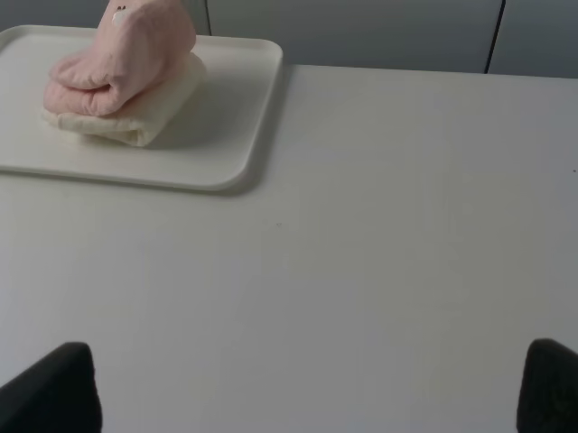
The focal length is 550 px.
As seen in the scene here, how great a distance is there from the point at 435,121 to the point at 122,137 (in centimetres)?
31.9

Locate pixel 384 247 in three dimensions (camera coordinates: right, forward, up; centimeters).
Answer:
(7.9, 46.4, -2.5)

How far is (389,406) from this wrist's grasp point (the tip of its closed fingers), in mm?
282

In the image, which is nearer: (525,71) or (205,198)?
(205,198)

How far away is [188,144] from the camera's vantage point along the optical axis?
558 mm

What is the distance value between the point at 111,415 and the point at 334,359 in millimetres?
157

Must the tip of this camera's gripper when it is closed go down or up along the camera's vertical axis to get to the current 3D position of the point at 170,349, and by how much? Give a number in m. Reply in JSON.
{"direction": "down", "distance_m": 0.066}

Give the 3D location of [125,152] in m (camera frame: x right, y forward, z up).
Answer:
(-0.165, 0.551, 0.065)

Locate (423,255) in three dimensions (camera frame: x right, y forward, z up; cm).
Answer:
(11.0, 45.9, -3.1)

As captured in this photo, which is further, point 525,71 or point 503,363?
point 525,71

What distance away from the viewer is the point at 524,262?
1.488 feet

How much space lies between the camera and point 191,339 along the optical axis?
41.0 centimetres

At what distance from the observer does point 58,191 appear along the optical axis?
50.6 centimetres

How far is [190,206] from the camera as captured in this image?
49.4 cm

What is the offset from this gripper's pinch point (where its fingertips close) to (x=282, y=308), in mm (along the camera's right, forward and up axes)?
(-9, 307, -40)

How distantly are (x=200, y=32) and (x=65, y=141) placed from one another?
289 mm

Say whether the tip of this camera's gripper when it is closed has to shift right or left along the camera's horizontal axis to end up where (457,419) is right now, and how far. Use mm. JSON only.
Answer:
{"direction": "right", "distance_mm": 109}

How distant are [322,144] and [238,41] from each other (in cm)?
20.7

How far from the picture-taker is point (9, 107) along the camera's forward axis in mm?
597

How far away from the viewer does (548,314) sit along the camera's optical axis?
0.423 meters

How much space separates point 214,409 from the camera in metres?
0.376

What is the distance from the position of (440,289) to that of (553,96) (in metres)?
0.292

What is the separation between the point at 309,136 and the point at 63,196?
0.239 m

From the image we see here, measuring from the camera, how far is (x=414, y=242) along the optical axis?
0.468 meters
